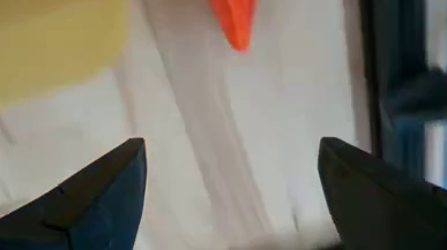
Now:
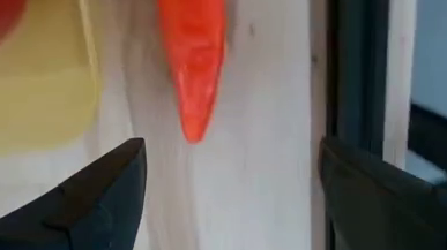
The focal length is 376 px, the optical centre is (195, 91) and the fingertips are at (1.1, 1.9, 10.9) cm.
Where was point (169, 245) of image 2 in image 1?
[216, 158]
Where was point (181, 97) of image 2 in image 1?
[221, 7]
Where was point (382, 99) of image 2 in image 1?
out of view
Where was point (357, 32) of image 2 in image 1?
out of view
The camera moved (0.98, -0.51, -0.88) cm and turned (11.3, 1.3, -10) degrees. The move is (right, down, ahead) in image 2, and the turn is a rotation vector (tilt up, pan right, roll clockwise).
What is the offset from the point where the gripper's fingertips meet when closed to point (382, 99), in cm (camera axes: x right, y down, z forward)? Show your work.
Match in image 1: out of view, so can't triangulate
Estimated depth ≈ 17.3 cm
Right of the camera = (x - centre x) * depth / focal length = (382 - 195) * 17.3 / 376 = 8.6 cm
Down from the camera = (y - centre y) * depth / focal length = (99 - 91) * 17.3 / 376 = 0.4 cm
From the fingertips = (right, down, depth) - fingertips = (8.6, 0.4, 17.3) - (1.1, 1.9, 10.9) = (7.5, -1.5, 6.4) cm
Between the fingers? no
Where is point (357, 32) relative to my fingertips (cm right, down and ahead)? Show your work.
Match in image 1: out of view, so can't triangulate
Estimated depth ≈ 16.6 cm
Right of the camera = (x - centre x) * depth / focal length = (357 - 195) * 16.6 / 376 = 7.2 cm
Down from the camera = (y - centre y) * depth / focal length = (32 - 91) * 16.6 / 376 = -2.6 cm
From the fingertips = (right, down, depth) - fingertips = (7.2, -2.6, 16.6) - (1.1, 1.9, 10.9) = (6.1, -4.5, 5.7) cm
Between the fingers? no
